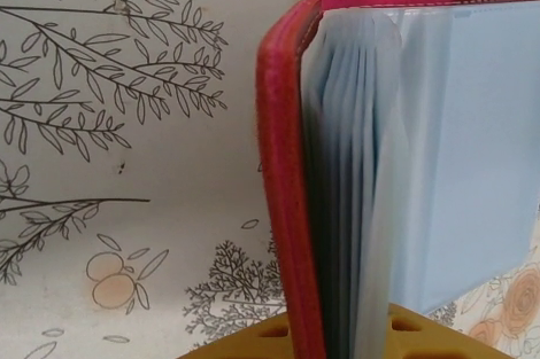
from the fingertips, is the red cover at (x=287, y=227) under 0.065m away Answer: yes
